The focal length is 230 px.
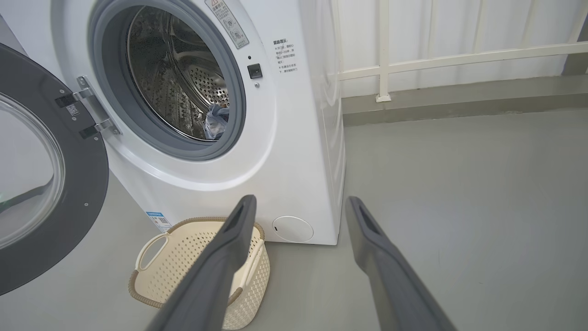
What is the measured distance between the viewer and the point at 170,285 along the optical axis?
1.755 ft

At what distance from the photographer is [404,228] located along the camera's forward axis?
0.567m

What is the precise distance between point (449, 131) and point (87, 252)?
1.428 metres

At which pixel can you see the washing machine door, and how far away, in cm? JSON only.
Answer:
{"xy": [87, 183], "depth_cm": 45.5}

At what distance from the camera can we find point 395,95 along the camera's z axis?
1087 mm

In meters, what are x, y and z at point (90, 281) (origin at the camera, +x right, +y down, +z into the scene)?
(-0.608, 0.350, 0.653)

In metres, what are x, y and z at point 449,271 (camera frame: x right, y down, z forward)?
(0.323, 0.220, 0.456)

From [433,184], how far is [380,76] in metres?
0.558

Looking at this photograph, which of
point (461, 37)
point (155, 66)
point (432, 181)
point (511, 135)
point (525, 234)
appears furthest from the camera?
point (461, 37)

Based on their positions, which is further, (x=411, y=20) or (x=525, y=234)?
(x=411, y=20)

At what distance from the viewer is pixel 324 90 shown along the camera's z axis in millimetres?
423

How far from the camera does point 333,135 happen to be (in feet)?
1.738

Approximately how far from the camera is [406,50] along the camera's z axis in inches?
37.76

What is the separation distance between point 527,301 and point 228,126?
0.629m

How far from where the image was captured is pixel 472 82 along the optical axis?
1012 millimetres

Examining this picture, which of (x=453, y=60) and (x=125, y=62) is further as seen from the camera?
(x=453, y=60)

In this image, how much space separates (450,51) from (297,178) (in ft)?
3.138

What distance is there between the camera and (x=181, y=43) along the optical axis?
2.124 ft
